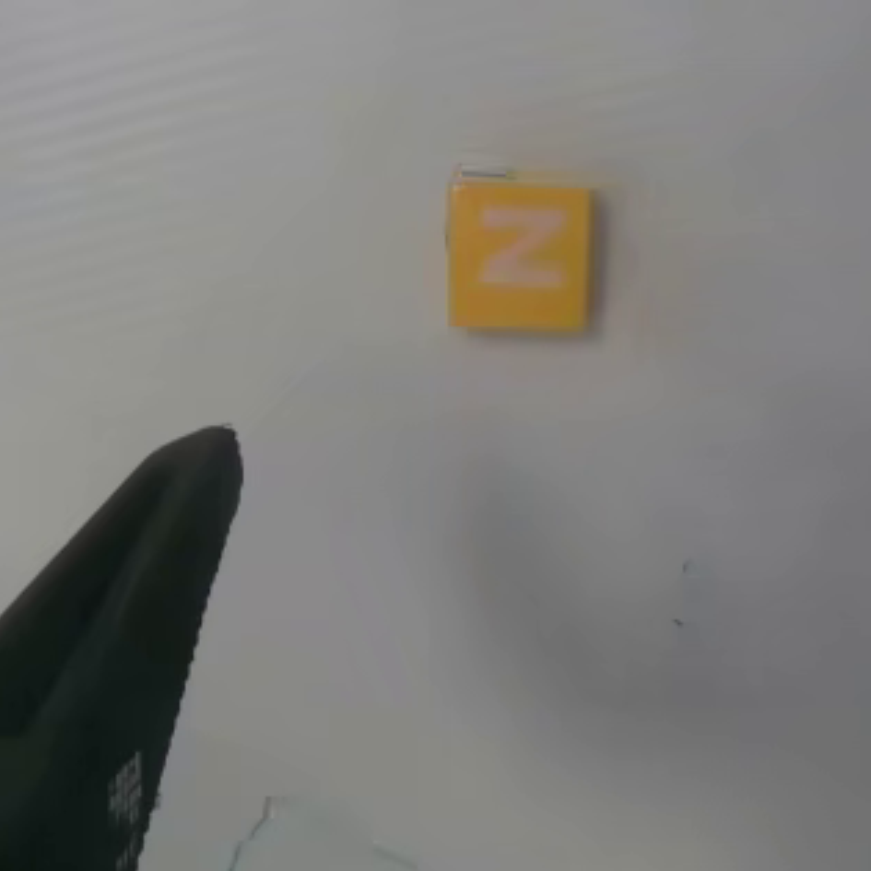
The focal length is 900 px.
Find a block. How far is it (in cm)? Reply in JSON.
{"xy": [521, 217], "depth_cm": 18.3}
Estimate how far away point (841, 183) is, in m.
0.195
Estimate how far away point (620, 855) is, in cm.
25.8
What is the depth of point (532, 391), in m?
0.212
